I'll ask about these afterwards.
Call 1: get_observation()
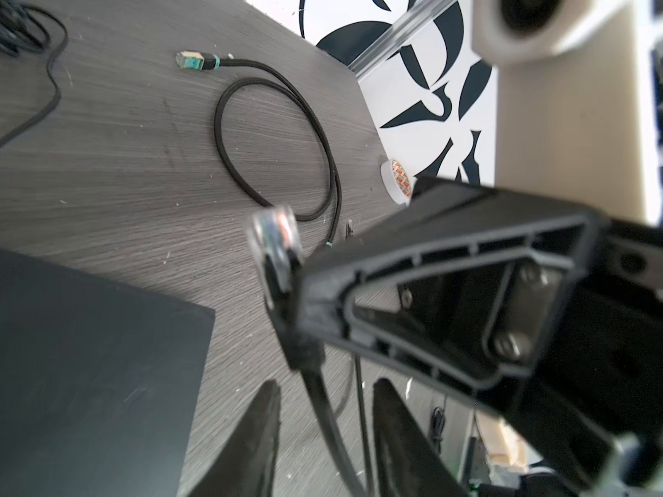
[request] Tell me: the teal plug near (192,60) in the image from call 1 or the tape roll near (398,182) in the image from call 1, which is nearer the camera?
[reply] The teal plug
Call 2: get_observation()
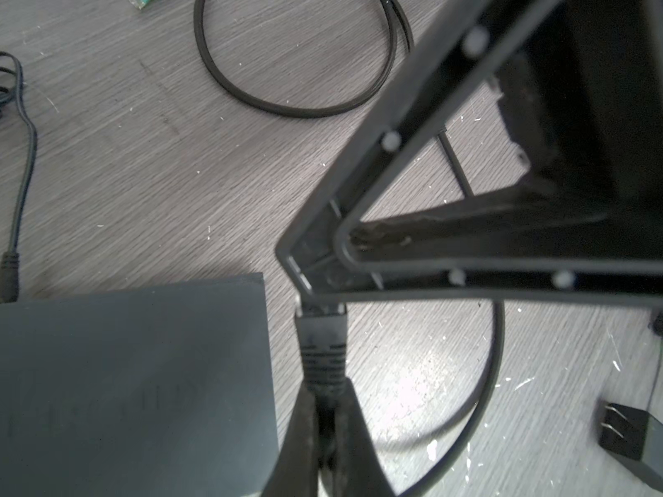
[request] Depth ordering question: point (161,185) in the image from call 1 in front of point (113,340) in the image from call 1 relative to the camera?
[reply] No
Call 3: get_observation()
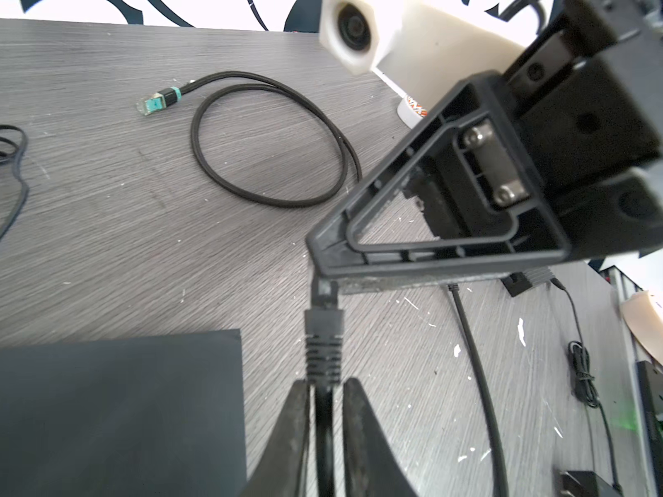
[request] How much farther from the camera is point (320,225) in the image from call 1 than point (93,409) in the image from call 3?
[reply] 22.9 centimeters
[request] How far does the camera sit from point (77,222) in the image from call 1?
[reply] 16.1 centimeters
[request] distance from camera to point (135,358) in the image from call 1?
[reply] 14.4 centimeters
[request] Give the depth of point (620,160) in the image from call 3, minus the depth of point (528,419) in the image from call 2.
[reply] -14.1 centimeters
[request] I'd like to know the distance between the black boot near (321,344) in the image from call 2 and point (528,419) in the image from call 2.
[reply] 21.6 centimeters
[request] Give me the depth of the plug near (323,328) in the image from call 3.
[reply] 9.2 centimeters
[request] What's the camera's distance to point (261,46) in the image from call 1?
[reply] 37.6 centimeters
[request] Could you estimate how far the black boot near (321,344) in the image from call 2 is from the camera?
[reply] 9.0 centimeters
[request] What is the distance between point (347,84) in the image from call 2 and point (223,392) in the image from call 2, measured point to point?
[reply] 23.7 centimeters
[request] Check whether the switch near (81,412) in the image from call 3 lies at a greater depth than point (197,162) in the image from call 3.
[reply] No
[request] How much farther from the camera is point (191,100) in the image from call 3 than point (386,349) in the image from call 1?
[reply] 21.7 centimeters
